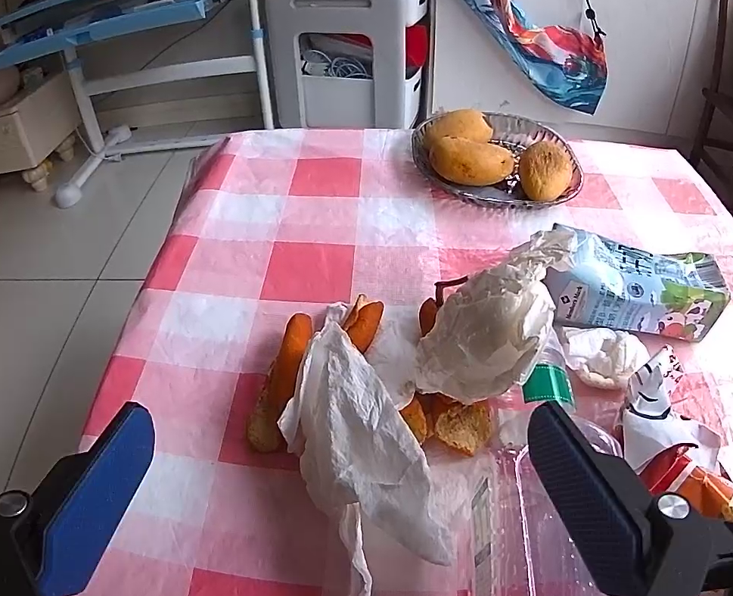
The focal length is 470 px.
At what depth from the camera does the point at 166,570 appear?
0.479ft

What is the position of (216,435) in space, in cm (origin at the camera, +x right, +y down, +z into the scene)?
(-6.6, 6.1, 19.2)

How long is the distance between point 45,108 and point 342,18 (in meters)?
0.913

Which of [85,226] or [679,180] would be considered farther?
[85,226]

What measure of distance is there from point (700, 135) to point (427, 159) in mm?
1295

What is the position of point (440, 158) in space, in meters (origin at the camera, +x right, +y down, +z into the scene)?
(0.053, -0.097, 0.314)

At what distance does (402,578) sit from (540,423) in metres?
0.093

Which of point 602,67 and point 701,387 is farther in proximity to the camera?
point 602,67

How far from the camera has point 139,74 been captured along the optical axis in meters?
1.086

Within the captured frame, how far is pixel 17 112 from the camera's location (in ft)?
3.096

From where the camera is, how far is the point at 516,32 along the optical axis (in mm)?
926

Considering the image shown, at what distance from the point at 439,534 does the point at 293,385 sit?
88mm

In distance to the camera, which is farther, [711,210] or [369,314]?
[711,210]

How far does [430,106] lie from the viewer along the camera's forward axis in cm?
114.3

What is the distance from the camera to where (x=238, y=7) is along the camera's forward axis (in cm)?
107.6

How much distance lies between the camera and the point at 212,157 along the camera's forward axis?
0.363 metres

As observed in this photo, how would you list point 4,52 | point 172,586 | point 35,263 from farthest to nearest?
1. point 35,263
2. point 4,52
3. point 172,586

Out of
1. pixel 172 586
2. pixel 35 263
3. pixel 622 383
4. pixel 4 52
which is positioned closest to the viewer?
pixel 172 586

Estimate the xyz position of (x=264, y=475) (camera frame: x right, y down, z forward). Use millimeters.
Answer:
(-42, 74, 181)

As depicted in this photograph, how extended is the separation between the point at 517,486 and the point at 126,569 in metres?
0.163

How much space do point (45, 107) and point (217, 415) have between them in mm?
1368

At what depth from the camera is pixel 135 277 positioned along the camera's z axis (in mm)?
888

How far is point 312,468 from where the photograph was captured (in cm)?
16.4
